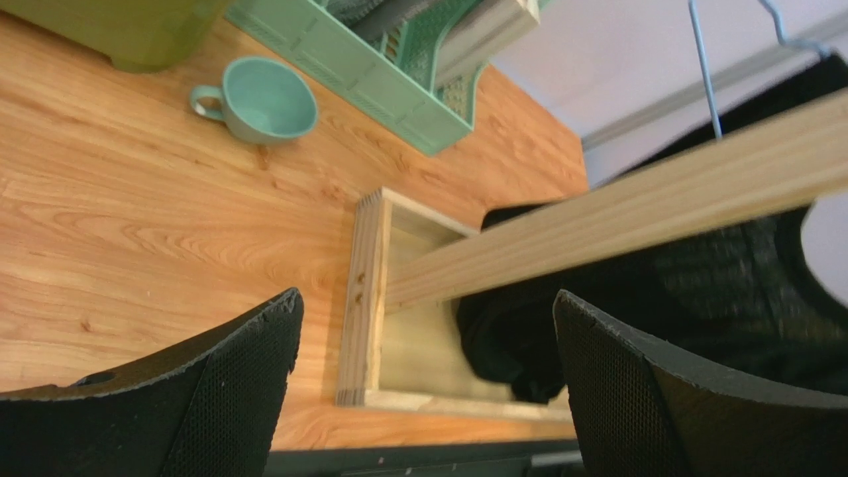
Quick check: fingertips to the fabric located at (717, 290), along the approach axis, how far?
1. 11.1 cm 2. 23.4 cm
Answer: 1
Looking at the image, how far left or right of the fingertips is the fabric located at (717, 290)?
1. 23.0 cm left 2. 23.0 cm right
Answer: 2
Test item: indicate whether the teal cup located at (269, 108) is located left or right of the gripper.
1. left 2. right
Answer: 1
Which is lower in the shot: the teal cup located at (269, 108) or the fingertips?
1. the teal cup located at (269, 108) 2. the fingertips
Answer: 2
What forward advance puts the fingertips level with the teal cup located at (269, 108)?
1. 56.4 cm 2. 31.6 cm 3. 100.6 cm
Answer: 2
